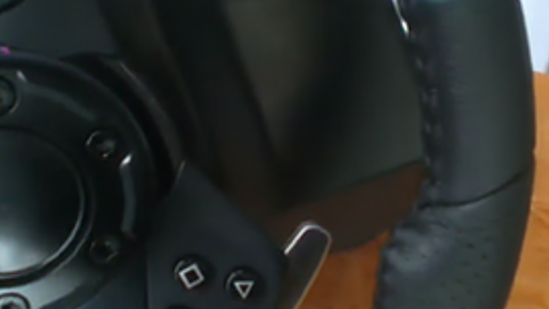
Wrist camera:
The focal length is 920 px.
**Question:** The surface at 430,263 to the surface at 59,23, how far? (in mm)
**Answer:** 107mm

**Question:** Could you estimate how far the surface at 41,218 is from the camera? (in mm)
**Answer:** 216mm

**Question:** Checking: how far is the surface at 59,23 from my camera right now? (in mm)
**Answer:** 215mm

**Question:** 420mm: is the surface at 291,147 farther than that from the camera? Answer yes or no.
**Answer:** no

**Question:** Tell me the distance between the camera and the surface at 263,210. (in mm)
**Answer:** 310mm

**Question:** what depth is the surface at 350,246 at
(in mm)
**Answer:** 368mm

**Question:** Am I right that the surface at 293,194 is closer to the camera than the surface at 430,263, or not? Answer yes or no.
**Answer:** no

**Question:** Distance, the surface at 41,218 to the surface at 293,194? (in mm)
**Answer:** 115mm

